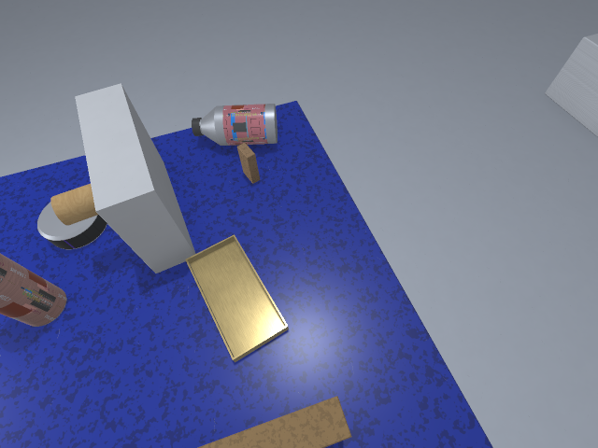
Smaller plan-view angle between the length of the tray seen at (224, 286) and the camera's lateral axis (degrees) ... 59
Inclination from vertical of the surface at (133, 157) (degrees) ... 90
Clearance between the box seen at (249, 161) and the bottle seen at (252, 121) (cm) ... 3.8
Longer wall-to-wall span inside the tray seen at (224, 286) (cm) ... 14.8
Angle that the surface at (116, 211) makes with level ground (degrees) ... 90
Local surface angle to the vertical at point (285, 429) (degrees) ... 90
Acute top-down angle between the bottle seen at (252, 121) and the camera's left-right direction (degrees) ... 2
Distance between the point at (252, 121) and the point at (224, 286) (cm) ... 26.6
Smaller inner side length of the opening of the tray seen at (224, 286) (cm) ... 7.0
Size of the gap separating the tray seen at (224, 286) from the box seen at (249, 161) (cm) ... 10.5
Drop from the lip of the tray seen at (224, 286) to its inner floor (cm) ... 1.3
